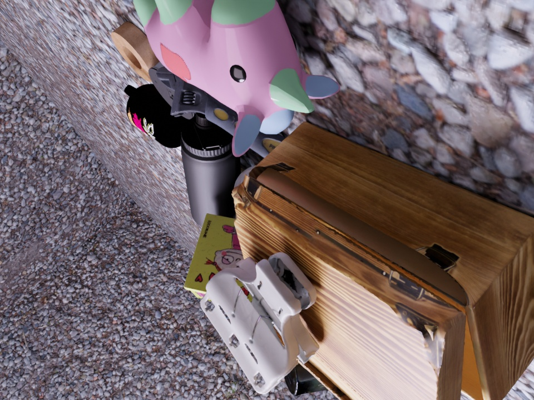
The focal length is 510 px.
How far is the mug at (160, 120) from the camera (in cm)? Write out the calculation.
Edges: (124, 88), (180, 144)
True size across the line of sight ≈ 13.3 cm
Apparent size = √((180 - 124)² + (144 - 88)²) = 79 px
Depth = focal length · true size / apparent size = 510 · 13.3 / 79 = 85.9 cm
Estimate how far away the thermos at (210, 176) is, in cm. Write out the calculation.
Edges: (203, 117), (219, 215)
True size across the line of sight ≈ 15.2 cm
Apparent size = √((219 - 203)² + (215 - 117)²) = 99 px
Depth = focal length · true size / apparent size = 510 · 15.2 / 99 = 78.3 cm
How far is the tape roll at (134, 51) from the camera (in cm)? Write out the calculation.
Edges: (115, 28), (151, 80)
True size across the line of sight ≈ 9.9 cm
Apparent size = √((151 - 115)² + (80 - 28)²) = 63 px
Depth = focal length · true size / apparent size = 510 · 9.9 / 63 = 80.1 cm
